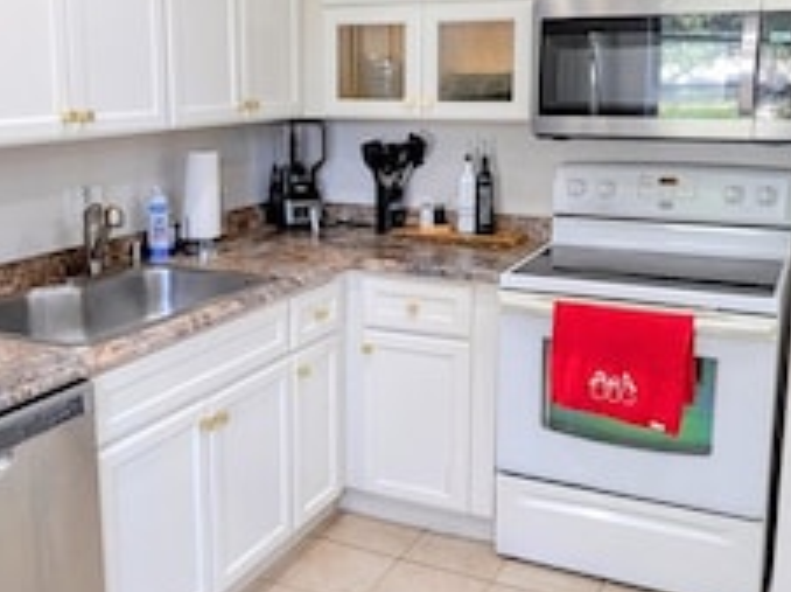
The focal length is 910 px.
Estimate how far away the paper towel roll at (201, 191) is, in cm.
313.1
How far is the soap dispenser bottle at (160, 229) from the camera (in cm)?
299.4
